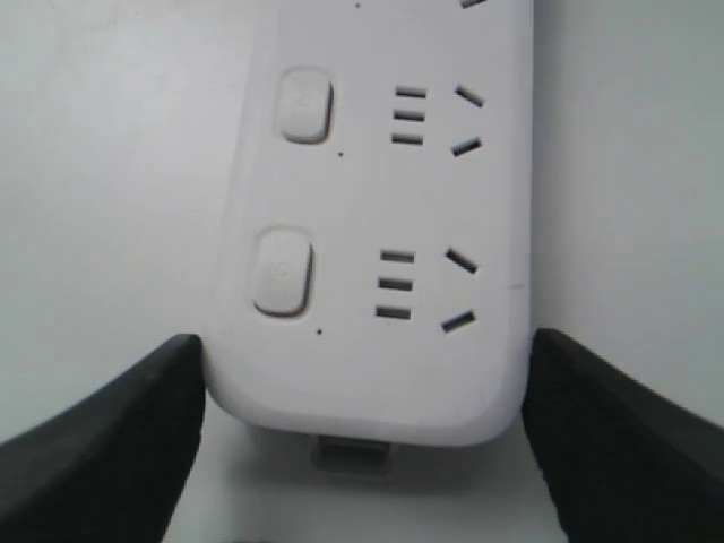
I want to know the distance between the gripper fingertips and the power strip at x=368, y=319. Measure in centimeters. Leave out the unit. 2.6
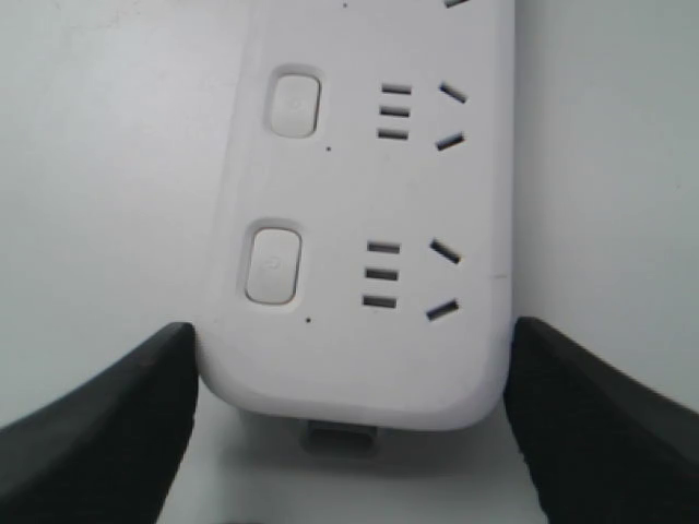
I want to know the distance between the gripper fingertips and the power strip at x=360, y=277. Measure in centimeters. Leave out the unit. 2.7
